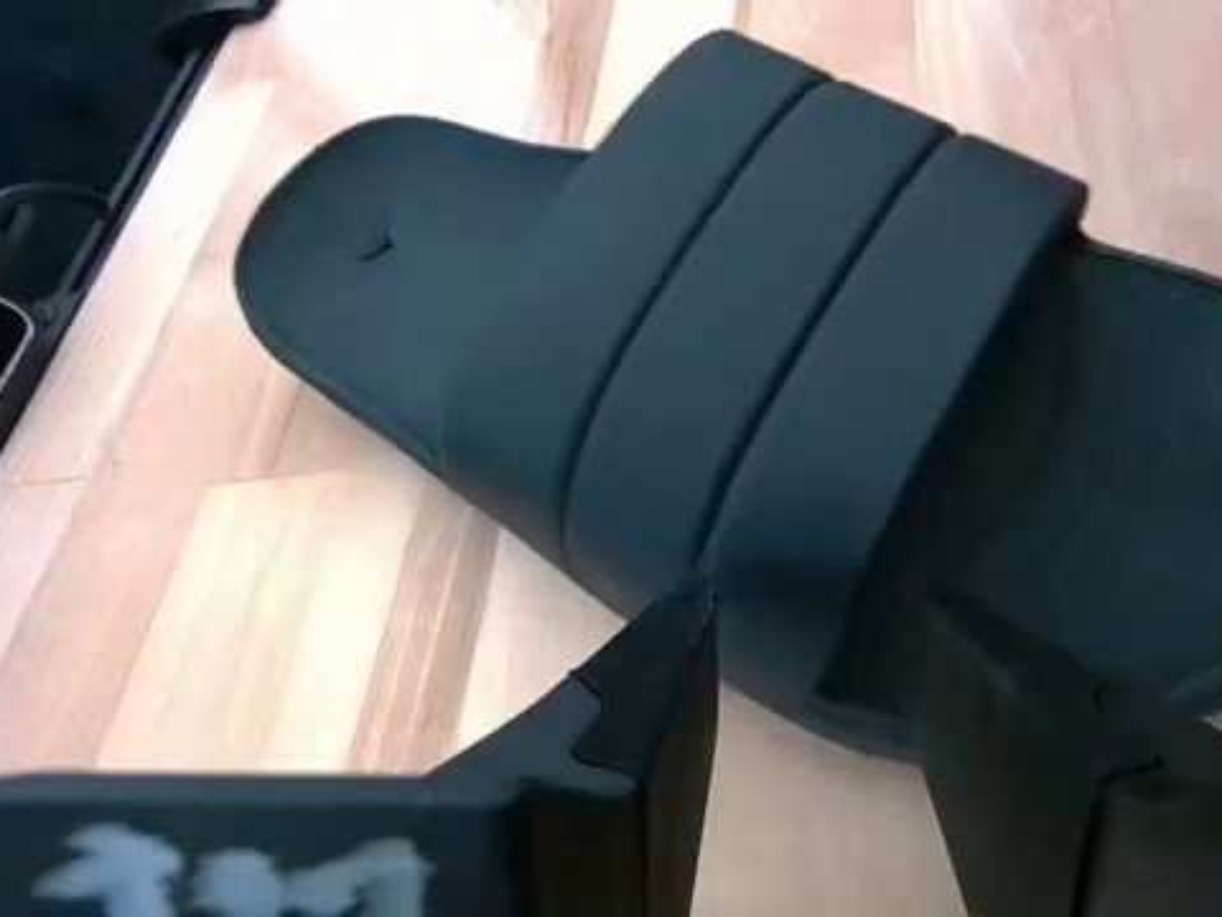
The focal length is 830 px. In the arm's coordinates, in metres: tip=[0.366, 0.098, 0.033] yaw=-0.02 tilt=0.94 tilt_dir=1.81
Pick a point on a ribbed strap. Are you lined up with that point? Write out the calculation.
Ribbed strap: pixel (798, 383)
Where the gripper would land if lowered vertically: (805, 605)
Gap right in the image ≈ 0.002 m
Gap up in the image ≈ 0.027 m
Image right, in the arm's axes = (cos(yaw), sin(yaw)) = (cos(-0.02), sin(-0.02)) = (1.000, -0.020)
Image up, in the arm's axes = (-sin(yaw), cos(yaw)) = (0.020, 1.000)
Move = gap right × image right + gap up × image up = 0.002 × (1.000, -0.020) + 0.027 × (0.020, 1.000) = (0.003, 0.027) m
Goal = tip + move = (0.366, 0.098) + (0.003, 0.027) = (0.369, 0.125) m
Distance to move = √(0.003² + 0.027²) = 0.027 m
Lined up (within 0.02 m)? 0.027 ≥ 0.02, so no
